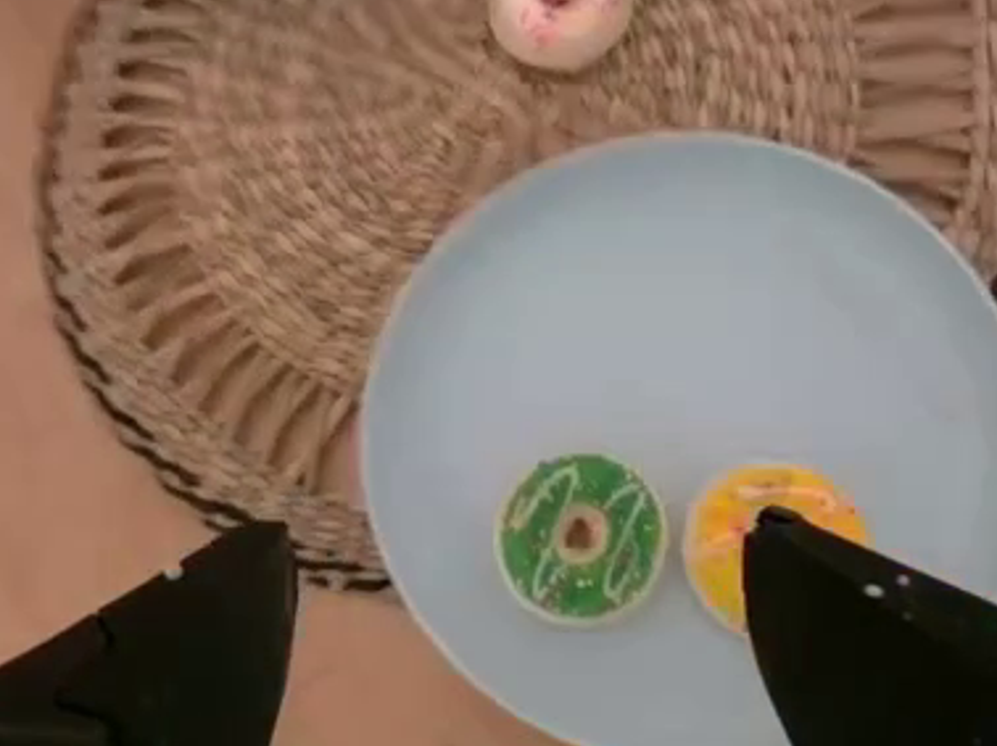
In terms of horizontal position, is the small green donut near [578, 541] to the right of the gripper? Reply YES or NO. YES
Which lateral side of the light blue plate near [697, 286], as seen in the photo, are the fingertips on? left
